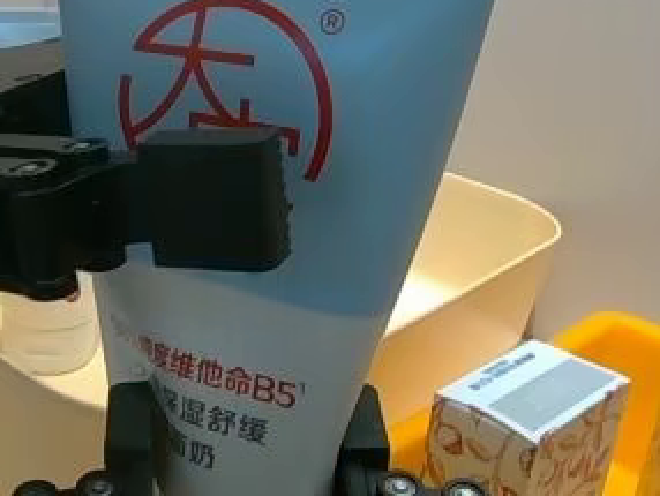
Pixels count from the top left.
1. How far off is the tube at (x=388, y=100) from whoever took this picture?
5.7 inches
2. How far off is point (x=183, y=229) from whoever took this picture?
5.7 inches
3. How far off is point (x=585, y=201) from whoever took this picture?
20.8 inches
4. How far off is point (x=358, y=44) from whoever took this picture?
5.6 inches
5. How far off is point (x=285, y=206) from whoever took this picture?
5.7 inches
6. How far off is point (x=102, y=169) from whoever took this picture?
5.7 inches
